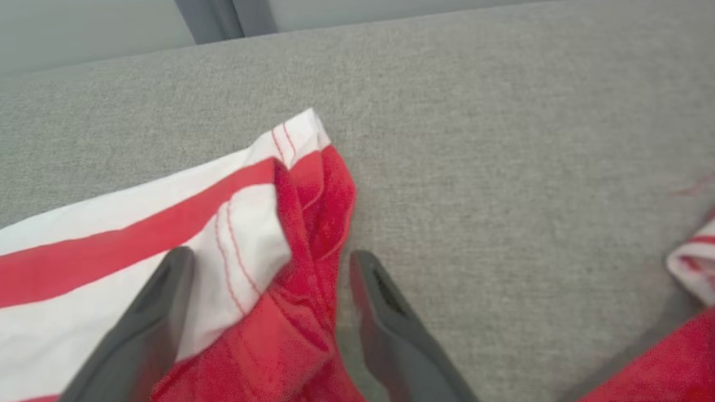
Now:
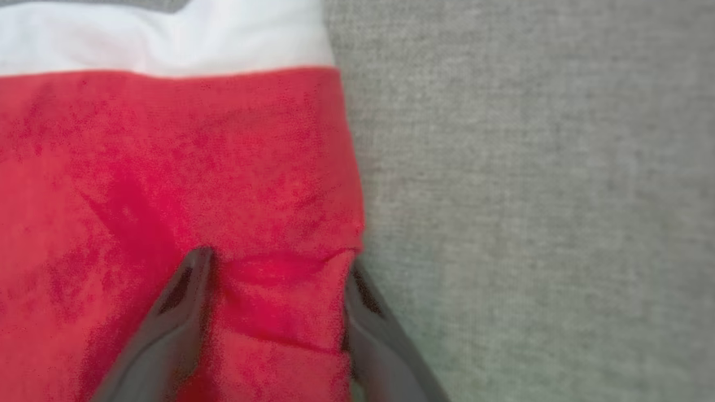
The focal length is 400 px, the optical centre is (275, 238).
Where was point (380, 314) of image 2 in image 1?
on the gripper
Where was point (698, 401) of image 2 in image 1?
out of view
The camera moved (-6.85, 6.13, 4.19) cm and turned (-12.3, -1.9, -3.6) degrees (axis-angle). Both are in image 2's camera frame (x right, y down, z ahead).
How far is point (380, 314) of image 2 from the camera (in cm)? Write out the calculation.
In image 1: it moves with the camera, so can't triangulate
Depth: about 8.3 cm
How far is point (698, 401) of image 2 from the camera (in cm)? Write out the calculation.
In image 1: out of view, so can't triangulate
Depth: about 7.1 cm
